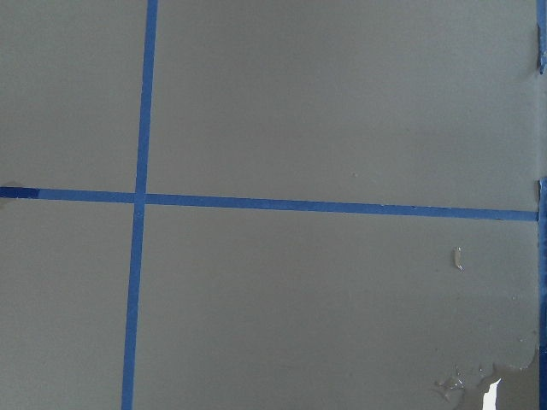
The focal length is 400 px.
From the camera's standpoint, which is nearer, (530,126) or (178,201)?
(178,201)

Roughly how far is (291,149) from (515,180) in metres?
0.23

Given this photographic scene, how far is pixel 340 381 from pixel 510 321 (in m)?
0.18

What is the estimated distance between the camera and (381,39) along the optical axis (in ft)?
1.32

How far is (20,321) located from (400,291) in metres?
0.36

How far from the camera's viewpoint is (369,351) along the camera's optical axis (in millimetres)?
382

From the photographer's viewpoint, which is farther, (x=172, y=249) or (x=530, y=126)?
(x=530, y=126)

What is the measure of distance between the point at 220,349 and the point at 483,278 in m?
0.27

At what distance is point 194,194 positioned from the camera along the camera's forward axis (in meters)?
0.38

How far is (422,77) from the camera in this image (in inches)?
15.82

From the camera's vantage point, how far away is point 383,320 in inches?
15.15

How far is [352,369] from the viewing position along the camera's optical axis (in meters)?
0.38

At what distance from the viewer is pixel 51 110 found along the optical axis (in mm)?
375

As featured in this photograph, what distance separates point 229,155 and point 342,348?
0.707ft

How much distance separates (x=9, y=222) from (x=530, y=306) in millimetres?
508

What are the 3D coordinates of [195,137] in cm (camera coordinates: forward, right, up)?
(38.3, -7.6, 6.7)

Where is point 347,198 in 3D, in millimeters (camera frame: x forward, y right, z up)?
(389, 72, 9)

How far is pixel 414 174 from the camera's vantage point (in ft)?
1.30

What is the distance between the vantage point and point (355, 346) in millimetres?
382

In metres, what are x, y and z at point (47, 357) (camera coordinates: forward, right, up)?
(0.362, -0.207, -0.137)

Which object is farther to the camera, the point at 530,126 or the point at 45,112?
the point at 530,126
